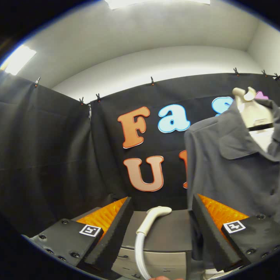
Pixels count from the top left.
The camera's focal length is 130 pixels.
Question: I'm wondering how far pixel 201,151 is from the steamer seen at 149,223.
Answer: 34.7 cm

Question: which one closer to camera, pixel 201,151 or the steamer seen at 149,223?
Answer: Pixel 201,151

Question: closest to cam between pixel 218,129 and pixel 173,200?
Answer: Pixel 218,129

Question: i need the depth for pixel 93,112
Answer: 125.4 cm

Question: Which sits closer to the camera, pixel 224,71 or pixel 110,64, in this frame?
Answer: Pixel 224,71

